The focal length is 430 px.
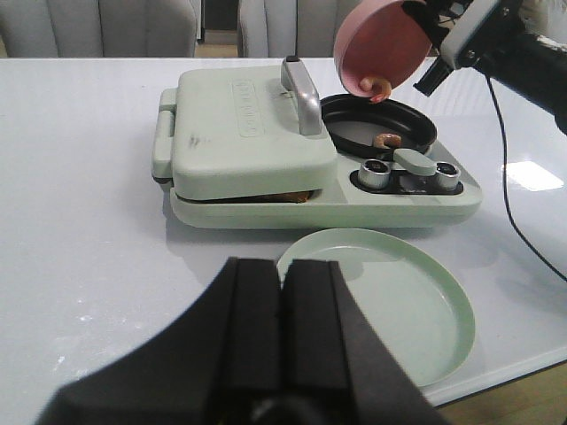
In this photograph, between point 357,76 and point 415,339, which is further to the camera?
point 357,76

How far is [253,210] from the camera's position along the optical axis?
0.421m

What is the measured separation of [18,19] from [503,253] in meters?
1.143

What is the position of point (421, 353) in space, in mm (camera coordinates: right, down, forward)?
(116, 136, 369)

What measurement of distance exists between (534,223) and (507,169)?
136 mm

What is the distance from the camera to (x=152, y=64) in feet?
2.811

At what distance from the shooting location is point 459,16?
45.4 centimetres

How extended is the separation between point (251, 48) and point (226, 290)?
1.251 meters

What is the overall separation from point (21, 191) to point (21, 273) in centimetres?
13.4

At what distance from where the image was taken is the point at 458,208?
0.468 m

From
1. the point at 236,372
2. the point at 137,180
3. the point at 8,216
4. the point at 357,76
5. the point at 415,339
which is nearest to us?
the point at 236,372

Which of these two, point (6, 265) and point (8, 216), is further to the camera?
point (8, 216)

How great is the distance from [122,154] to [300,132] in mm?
270

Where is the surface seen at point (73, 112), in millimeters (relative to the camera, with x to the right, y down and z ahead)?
(-317, -121, 658)

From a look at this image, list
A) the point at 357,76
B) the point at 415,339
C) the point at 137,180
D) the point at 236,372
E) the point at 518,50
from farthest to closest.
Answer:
the point at 357,76, the point at 137,180, the point at 518,50, the point at 415,339, the point at 236,372

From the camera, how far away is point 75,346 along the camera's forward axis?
34.4cm

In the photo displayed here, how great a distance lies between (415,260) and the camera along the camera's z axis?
1.476 feet

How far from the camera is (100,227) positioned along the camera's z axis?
45.9 centimetres

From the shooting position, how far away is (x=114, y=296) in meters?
0.387

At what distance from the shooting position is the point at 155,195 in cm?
51.4

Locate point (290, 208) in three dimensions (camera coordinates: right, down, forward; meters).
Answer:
(0.006, 0.015, 0.429)

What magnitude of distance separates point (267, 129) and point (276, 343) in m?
0.382
